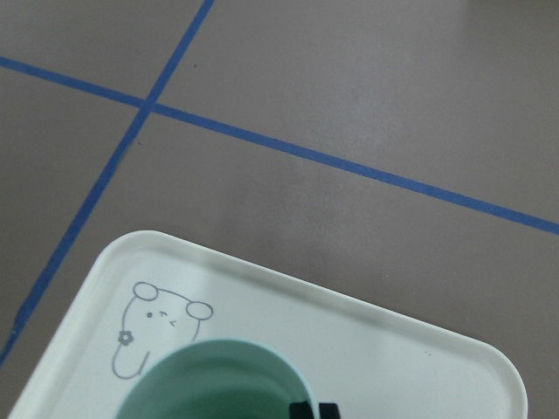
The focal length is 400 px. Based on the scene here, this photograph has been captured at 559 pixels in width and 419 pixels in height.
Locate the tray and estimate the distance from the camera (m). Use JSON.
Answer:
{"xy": [393, 340], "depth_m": 0.253}

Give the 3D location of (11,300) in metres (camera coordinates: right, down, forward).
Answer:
(-0.174, 0.060, 0.261)

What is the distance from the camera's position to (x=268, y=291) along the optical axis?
0.264 metres

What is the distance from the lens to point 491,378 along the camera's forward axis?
24.4 cm

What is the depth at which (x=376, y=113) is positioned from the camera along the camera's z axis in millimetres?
336

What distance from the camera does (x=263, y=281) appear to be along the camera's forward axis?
0.267 m

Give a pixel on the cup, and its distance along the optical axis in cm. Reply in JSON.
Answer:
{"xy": [218, 385], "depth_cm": 20.4}

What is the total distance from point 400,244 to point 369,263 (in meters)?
0.027

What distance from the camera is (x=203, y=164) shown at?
0.310 metres

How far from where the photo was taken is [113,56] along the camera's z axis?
1.171 feet

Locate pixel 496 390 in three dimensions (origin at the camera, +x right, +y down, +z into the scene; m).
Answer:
(0.130, 0.110, 0.241)

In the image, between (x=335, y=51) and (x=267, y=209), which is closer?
(x=267, y=209)

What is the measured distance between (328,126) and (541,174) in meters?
0.169

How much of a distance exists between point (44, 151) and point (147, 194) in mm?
93

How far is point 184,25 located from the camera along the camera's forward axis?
1.232ft

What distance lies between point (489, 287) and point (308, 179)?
0.480 ft

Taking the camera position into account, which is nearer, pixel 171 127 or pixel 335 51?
pixel 171 127

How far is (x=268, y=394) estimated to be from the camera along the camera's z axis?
0.205 m

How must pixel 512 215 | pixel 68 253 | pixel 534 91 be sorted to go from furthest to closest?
pixel 534 91 → pixel 512 215 → pixel 68 253
